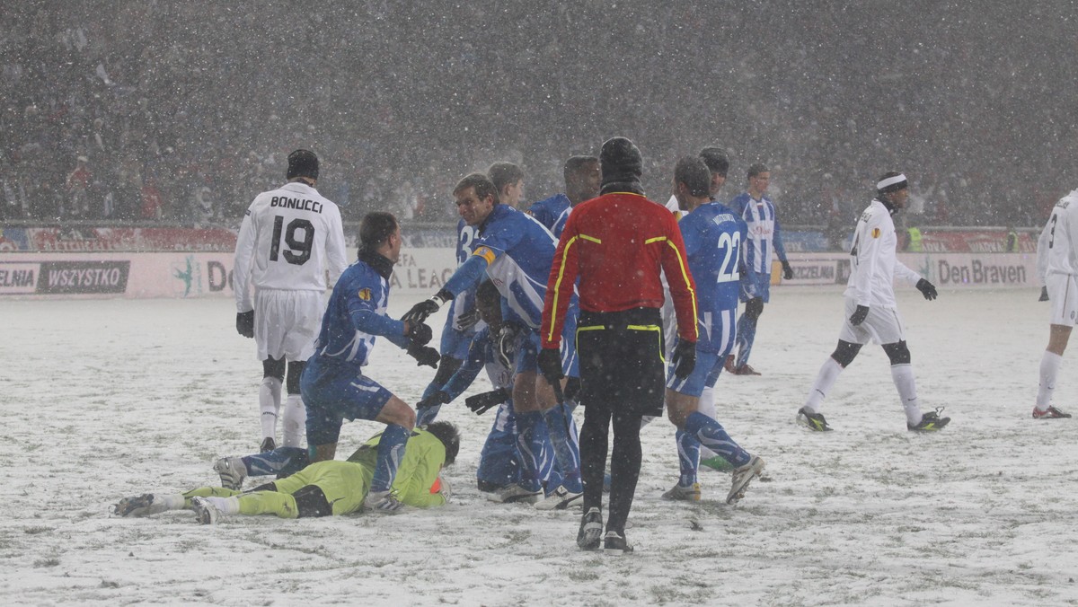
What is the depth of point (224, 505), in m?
10.547
